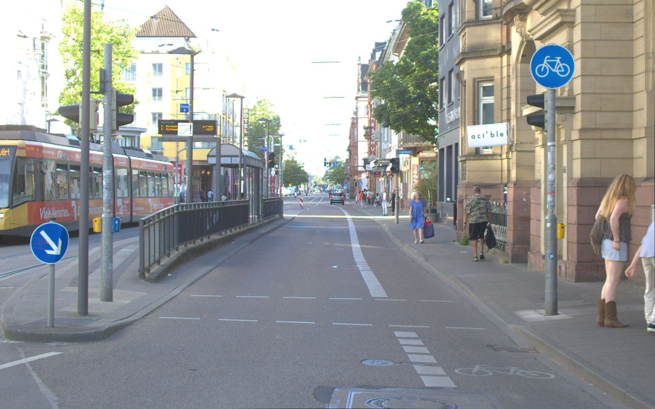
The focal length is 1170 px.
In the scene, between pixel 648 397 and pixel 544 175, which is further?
pixel 544 175

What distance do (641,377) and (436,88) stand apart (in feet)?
174

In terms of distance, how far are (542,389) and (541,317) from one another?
6.41 m

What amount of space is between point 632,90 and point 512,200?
12859 millimetres

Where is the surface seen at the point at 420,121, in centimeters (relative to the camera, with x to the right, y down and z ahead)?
(501, -409, 6132)

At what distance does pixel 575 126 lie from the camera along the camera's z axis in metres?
20.5

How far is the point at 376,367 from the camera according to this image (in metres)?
10.3

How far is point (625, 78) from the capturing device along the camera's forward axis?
19.9 meters

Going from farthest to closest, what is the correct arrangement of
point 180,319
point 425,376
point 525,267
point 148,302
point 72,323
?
1. point 525,267
2. point 148,302
3. point 180,319
4. point 72,323
5. point 425,376

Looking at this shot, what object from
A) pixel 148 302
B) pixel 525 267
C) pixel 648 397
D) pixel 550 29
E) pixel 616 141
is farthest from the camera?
pixel 525 267

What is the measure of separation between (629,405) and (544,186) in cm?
1790

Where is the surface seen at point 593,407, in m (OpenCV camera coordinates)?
(1.98, 1.52, 8.61)

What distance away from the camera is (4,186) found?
33679mm

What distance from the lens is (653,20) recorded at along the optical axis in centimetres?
1935

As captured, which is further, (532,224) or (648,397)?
(532,224)

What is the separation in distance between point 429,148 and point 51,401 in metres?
61.0

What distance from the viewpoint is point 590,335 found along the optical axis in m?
12.9

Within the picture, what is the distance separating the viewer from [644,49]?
65.2 feet

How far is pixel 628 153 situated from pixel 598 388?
10.9m

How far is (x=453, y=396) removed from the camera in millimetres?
8905

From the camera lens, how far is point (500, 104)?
3647 centimetres

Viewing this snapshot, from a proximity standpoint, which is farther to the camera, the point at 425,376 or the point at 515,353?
the point at 515,353

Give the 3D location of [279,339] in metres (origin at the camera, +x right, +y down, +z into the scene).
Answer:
(-0.47, 1.43, 12.09)
